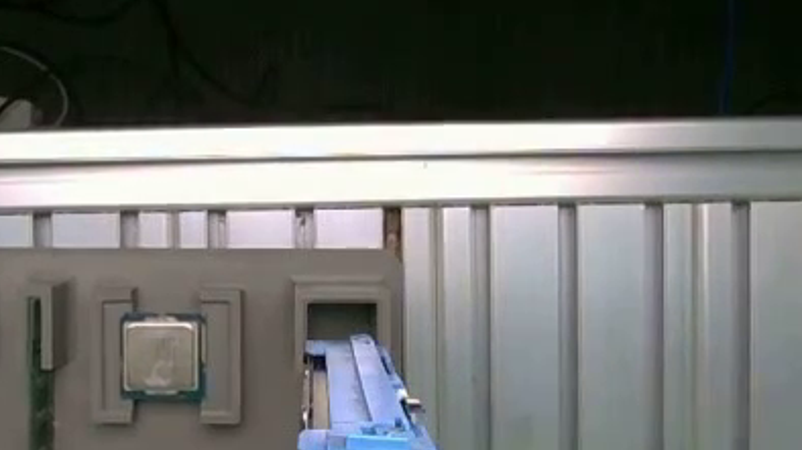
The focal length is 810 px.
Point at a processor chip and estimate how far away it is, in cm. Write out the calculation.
Location: (161, 343)
Edge pixels: (162, 316), (162, 398)
Size in the image = 398 − 316 = 82 px
Physical size ≈ 3.6 cm
Distance from the camera = focal length × physical size ÷ size in the image = 810 × 3.6 ÷ 82 = 35.6 cm
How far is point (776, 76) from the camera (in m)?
1.198
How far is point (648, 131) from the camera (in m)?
0.364
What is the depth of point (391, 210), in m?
0.369
